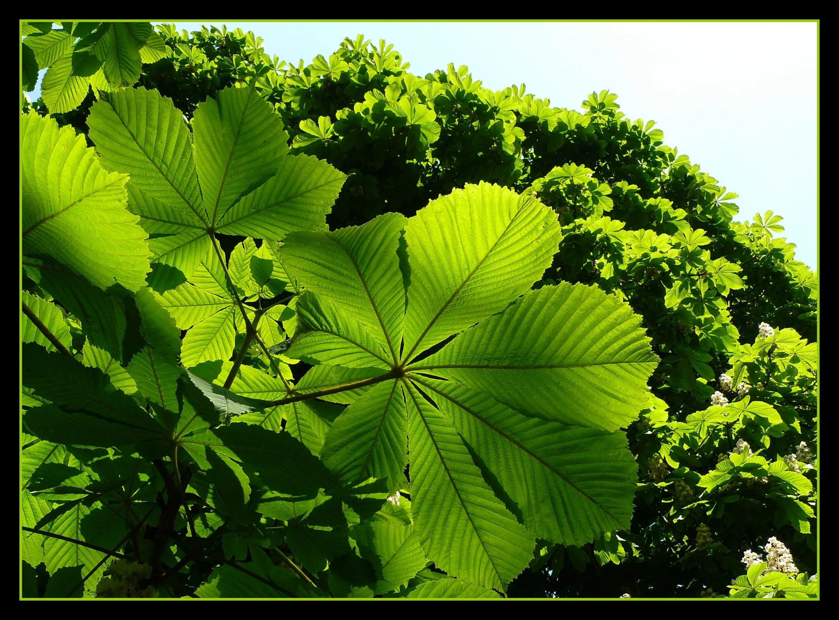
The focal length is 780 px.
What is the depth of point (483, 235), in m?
0.471
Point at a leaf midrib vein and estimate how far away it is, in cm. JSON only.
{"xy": [517, 444], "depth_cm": 49.5}
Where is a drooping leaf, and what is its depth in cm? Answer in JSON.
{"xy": [559, 361], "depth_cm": 47.7}
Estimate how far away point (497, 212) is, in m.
0.472
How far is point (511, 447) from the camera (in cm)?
49.7
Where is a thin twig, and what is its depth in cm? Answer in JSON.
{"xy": [273, 364], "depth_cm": 61.1}
